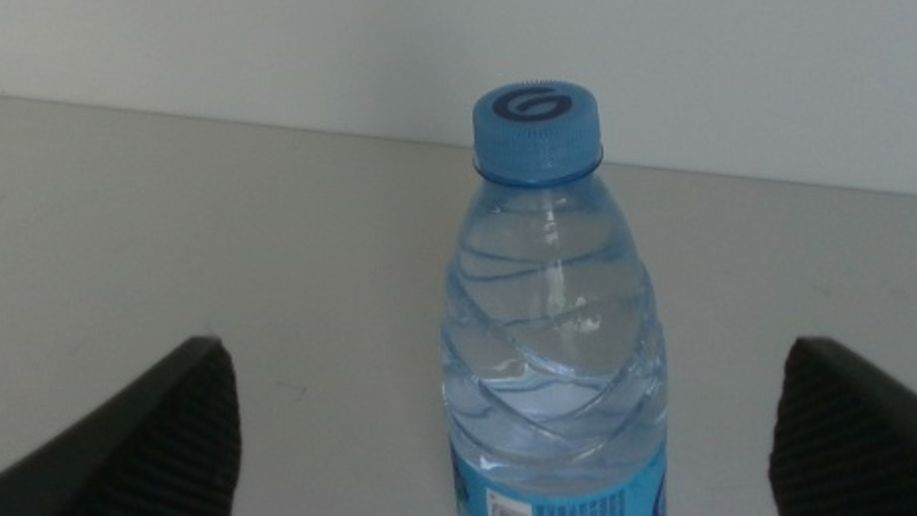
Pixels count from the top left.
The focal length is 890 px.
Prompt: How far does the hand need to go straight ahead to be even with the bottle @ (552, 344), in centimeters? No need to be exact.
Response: 10 cm

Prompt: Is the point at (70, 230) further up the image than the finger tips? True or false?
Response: true

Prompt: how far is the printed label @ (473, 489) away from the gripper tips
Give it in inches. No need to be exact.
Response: 6 in

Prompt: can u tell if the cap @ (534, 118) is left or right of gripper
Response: right

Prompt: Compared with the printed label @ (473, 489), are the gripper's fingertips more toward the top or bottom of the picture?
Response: top

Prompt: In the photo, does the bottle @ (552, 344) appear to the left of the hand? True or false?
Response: false

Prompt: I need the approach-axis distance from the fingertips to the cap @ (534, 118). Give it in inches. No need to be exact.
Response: 4 in

